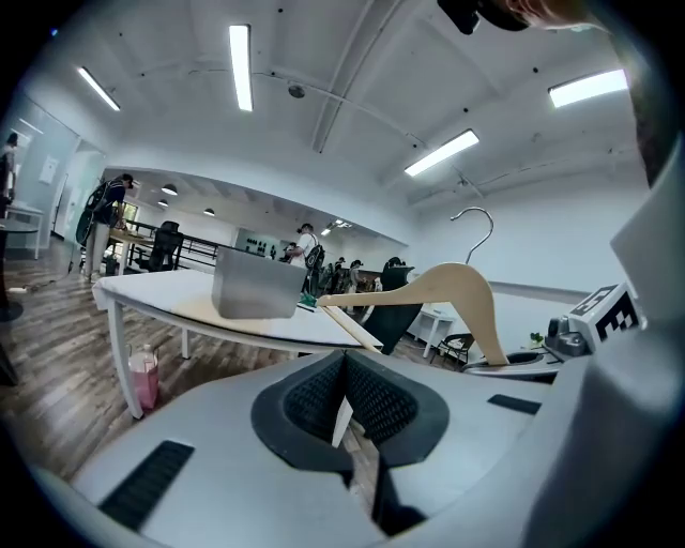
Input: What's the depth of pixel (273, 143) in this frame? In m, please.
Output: 2.99
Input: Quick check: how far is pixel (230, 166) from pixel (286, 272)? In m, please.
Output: 3.88
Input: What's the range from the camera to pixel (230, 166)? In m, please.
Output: 2.80
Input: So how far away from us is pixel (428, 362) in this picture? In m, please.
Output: 2.56
